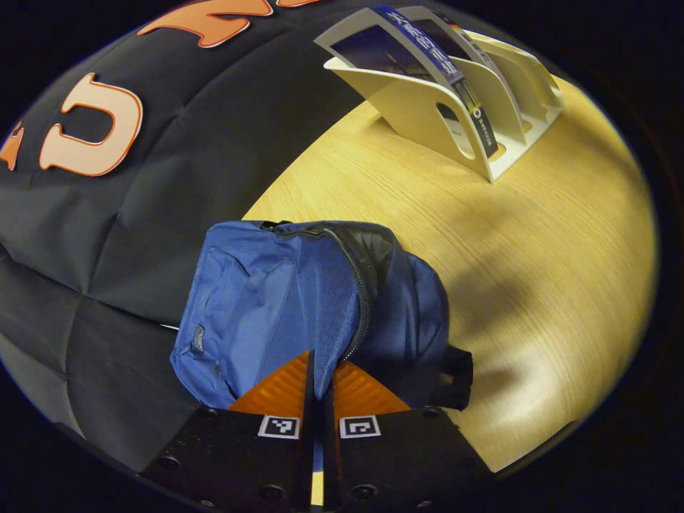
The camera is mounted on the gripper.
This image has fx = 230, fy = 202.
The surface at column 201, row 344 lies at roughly 0.268 m from the camera.
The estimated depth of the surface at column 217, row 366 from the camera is 0.241 m.
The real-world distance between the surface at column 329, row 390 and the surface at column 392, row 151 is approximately 0.391 m.
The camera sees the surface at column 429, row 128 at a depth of 0.226 m.
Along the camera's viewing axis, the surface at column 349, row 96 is 0.459 m out.
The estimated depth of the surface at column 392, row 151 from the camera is 0.351 m.
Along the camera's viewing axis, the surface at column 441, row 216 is 0.249 m out.
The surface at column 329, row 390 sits 0.094 m from the camera.
